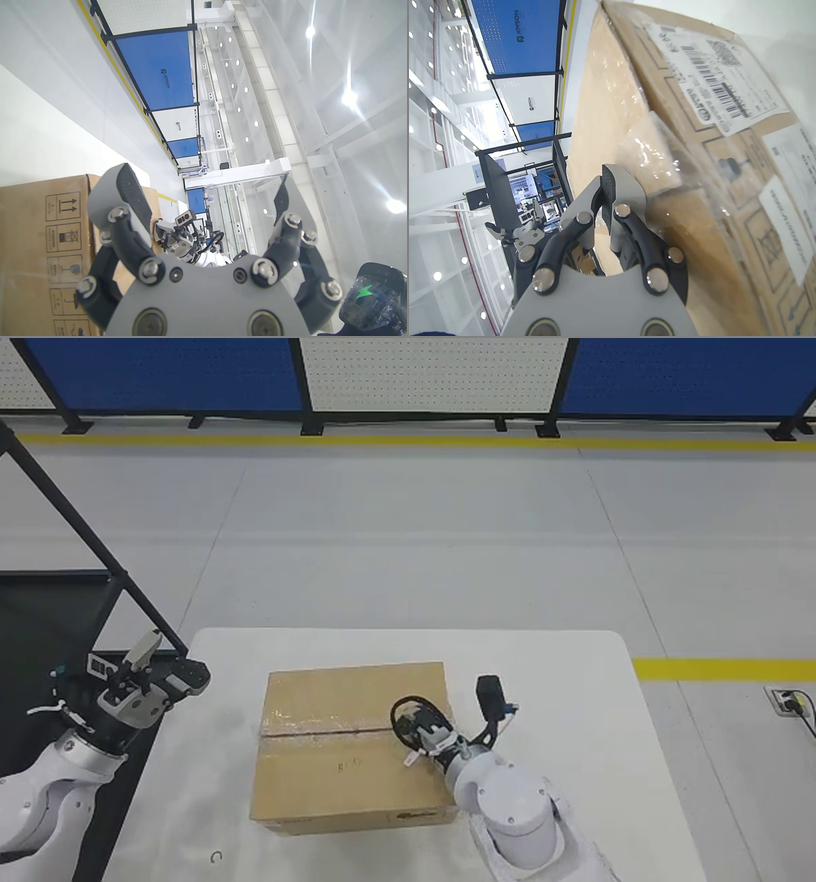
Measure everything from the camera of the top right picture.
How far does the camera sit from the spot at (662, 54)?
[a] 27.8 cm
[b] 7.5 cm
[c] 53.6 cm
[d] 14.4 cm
b
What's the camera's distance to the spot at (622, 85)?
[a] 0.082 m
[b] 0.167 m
a
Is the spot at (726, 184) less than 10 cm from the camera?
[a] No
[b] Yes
b
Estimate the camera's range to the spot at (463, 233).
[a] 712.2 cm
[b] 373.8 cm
b
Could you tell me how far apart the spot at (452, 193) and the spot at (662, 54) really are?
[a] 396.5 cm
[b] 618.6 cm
a
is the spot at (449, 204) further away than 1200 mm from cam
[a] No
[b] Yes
b
